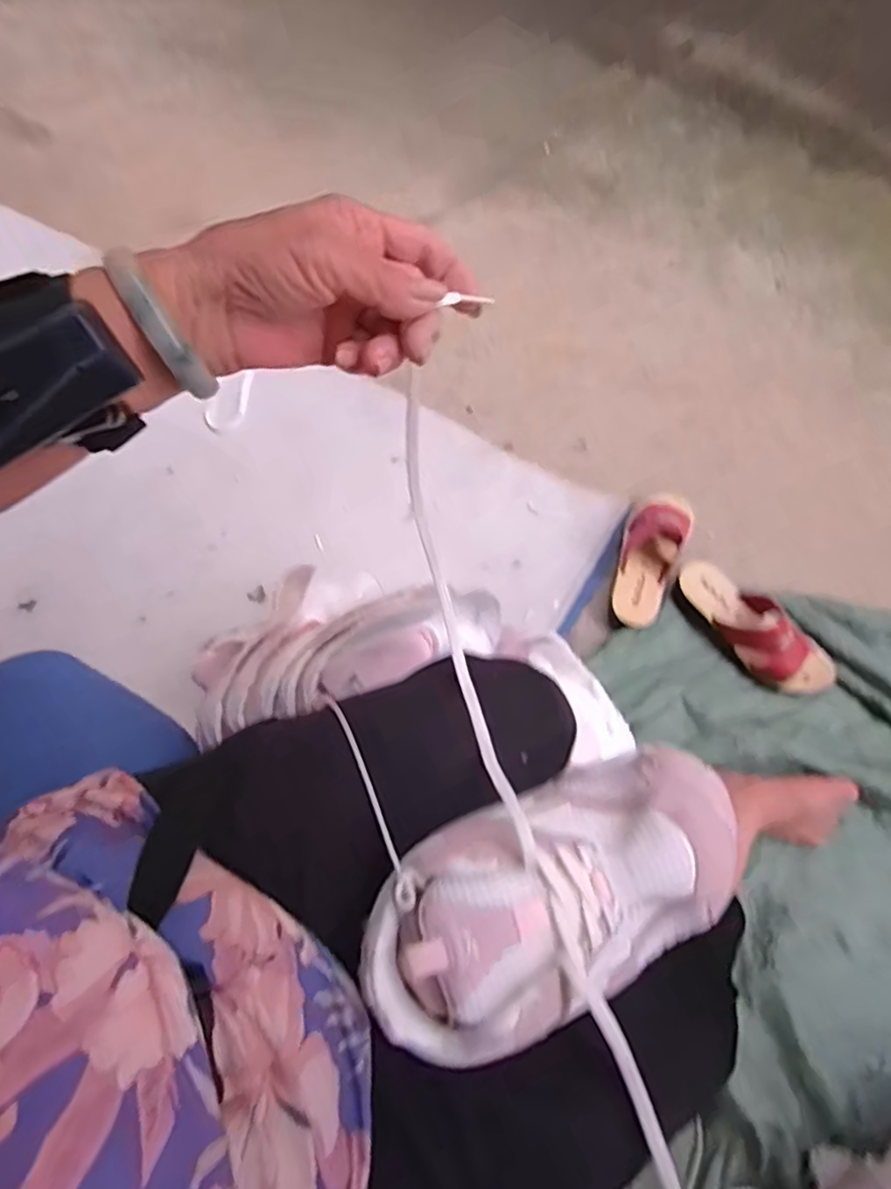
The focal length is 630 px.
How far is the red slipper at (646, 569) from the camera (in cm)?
89.5
